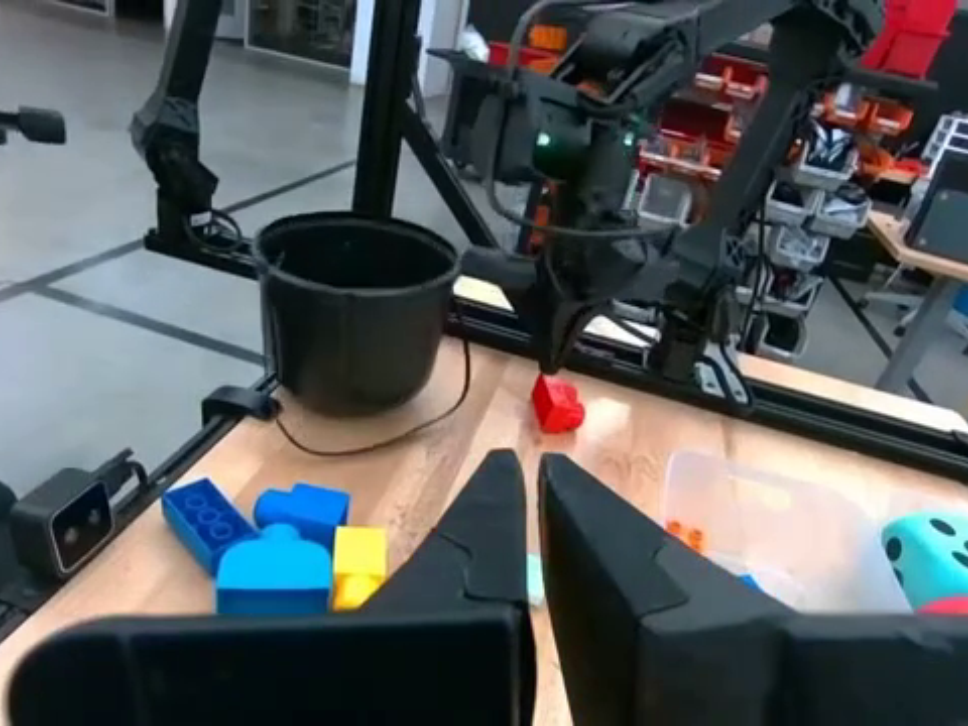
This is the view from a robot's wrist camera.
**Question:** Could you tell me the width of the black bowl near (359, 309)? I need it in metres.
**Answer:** The real-world width of the black bowl near (359, 309) is close to 0.148 m.

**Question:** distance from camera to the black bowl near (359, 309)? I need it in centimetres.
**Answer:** The distance between the lens and the black bowl near (359, 309) is 48.7 cm.

